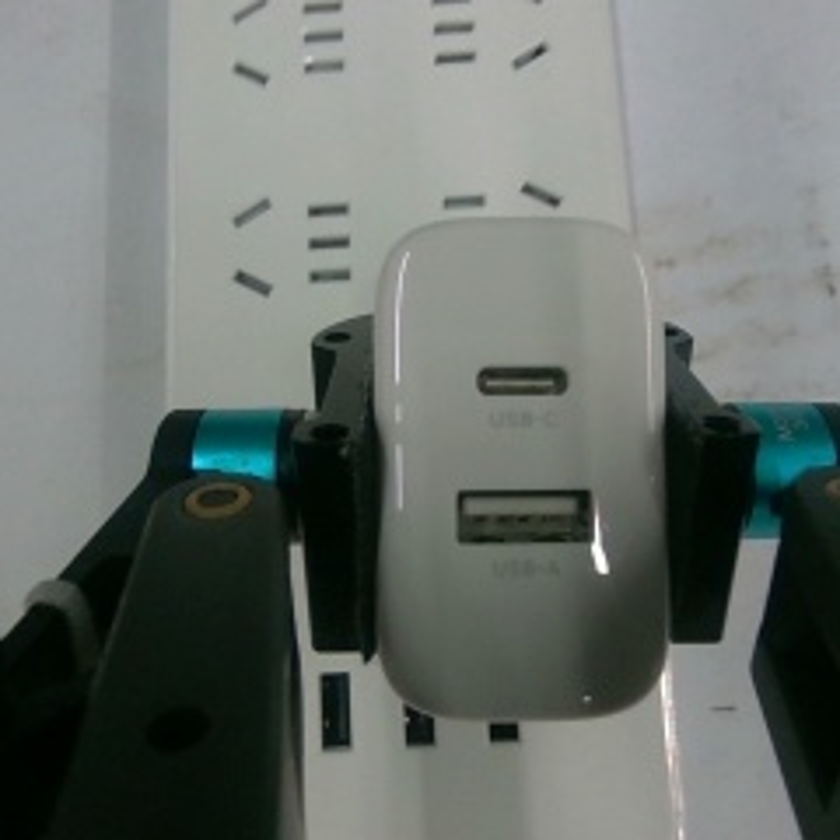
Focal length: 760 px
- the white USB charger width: 3.3 centimeters
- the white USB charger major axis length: 6.1 centimeters
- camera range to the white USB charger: 9.0 centimeters
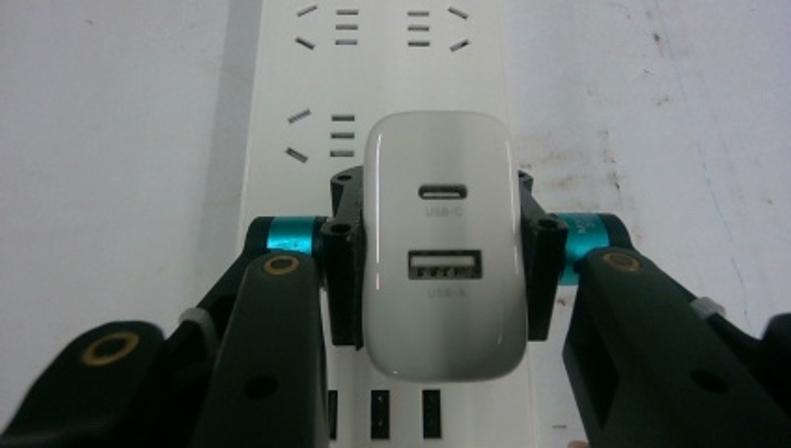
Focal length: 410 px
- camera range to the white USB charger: 8.8 centimeters
